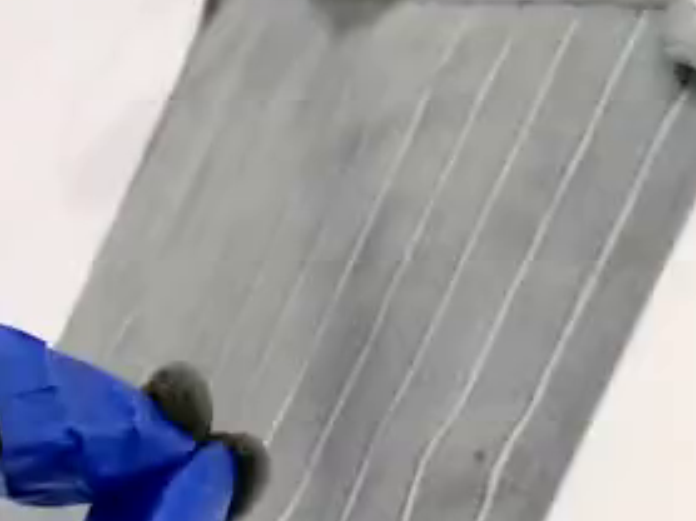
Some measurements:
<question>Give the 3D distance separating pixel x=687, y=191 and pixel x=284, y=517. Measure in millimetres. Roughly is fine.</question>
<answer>142</answer>
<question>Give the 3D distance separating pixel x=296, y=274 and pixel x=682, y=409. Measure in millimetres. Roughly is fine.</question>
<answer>136</answer>
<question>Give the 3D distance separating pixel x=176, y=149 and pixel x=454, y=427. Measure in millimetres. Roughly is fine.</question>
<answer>183</answer>
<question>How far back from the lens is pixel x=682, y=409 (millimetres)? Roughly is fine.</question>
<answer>262</answer>
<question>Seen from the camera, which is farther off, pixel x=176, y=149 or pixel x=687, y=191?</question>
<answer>pixel x=176, y=149</answer>
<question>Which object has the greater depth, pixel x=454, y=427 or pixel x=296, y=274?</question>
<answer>pixel x=296, y=274</answer>
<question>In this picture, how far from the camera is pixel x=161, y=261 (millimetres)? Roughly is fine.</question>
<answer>408</answer>
